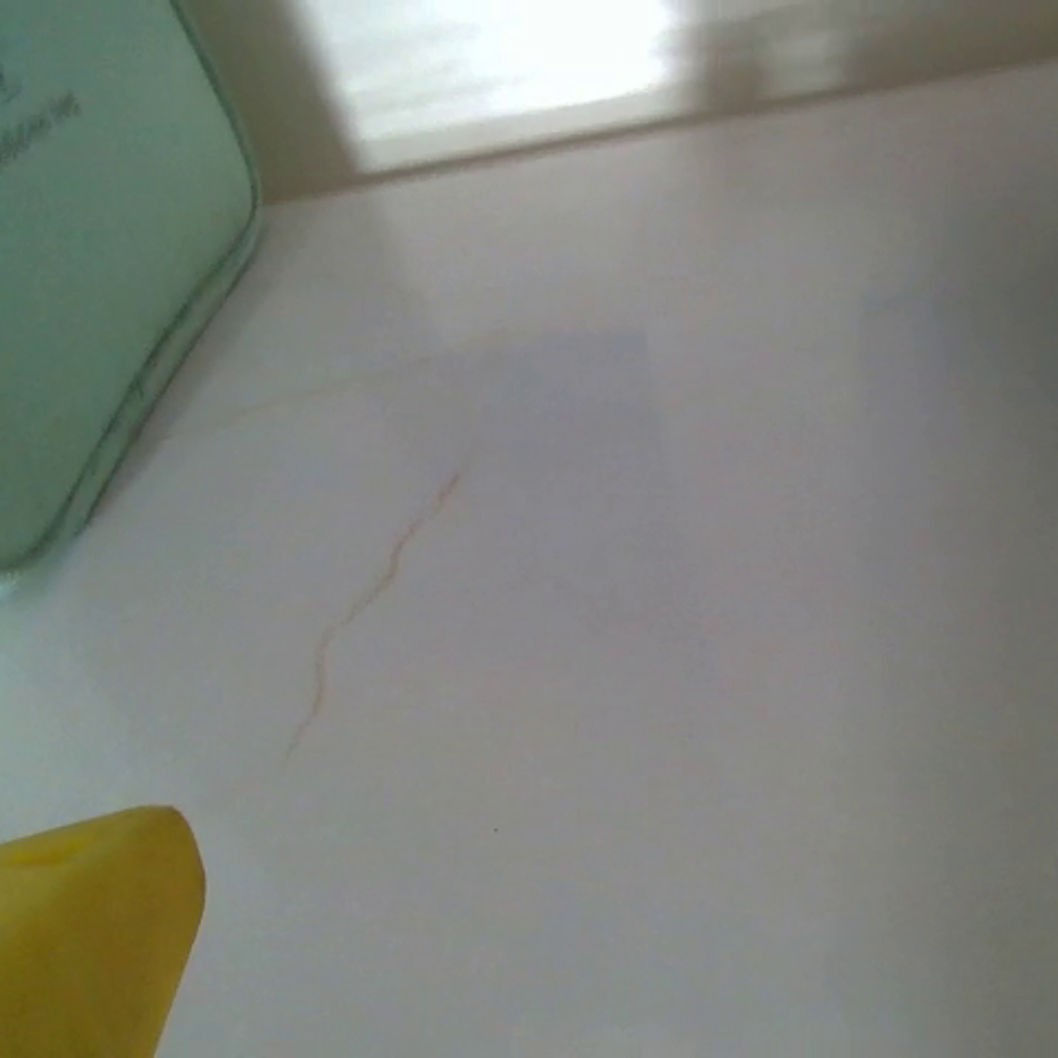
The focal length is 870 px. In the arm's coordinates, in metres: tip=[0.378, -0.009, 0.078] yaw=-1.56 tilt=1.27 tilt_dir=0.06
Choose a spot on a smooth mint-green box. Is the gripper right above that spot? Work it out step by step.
Smooth mint-green box: at (40, 287)
Spot straight below the gripper: (697, 1039)
Error right in the image ≈ -0.175 m
Error up in the image ≈ 0.192 m
Image right, in the arm's axes = (cos(yaw), sin(yaw)) = (cos(-1.56), sin(-1.56)) = (0.011, -1.000)
Image up, in the arm's axes = (-sin(yaw), cos(yaw)) = (1.000, 0.011)
Move = error right × image right + error up × image up = -0.175 × (0.011, -1.000) + 0.192 × (1.000, 0.011) = (0.190, 0.177) m
New position = tip + move = (0.378, -0.009) + (0.190, 0.177) = (0.568, 0.168) m
Distance to move = √(0.190² + 0.177²) = 0.260 m
Lined up (within 0.02 m)? 0.260 ≥ 0.02, so no
